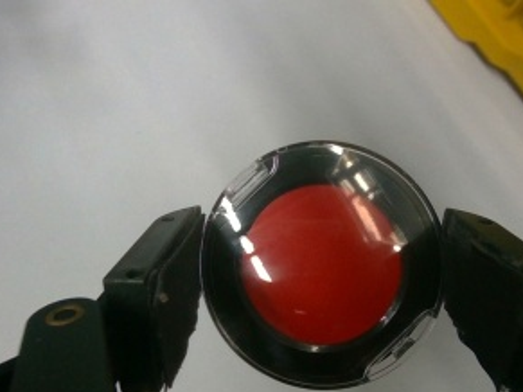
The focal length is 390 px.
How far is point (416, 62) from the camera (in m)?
0.23
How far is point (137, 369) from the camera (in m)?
0.07
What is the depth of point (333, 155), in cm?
8.7
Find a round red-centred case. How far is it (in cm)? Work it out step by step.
Position in the image: (324, 265)
Opposite edges: (320, 142), (320, 387)
Apparent span = 387 - 142 = 245 px
Physical span ≈ 5.4 cm
Distance = focal length * physical span / apparent span = 390 * 5.4 / 245 = 8.6 cm
